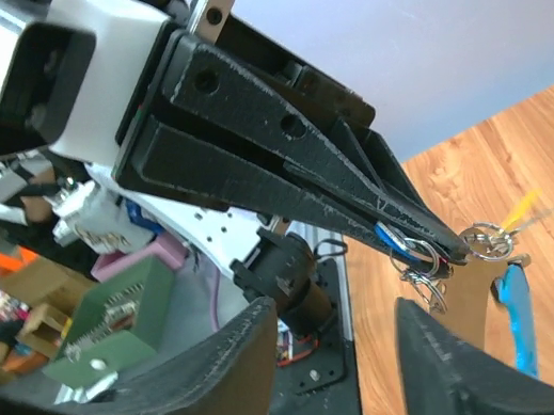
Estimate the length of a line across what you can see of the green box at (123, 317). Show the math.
Actual span ≈ 24.6 cm
Edges: (85, 387), (156, 257)
Span in the image = √((156 − 85)² + (387 − 257)²) = 148 px
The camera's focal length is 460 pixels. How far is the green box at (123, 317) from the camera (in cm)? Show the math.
Distance = focal length × actual span / span in the image = 460 × 24.6 / 148 = 76.5 cm
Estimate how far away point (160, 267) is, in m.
0.849
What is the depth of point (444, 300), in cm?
17.9
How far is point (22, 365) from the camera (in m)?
2.850
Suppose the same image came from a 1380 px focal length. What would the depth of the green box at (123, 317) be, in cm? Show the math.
Distance = focal length × actual span / span in the image = 1380 × 24.6 / 148 = 229.4 cm
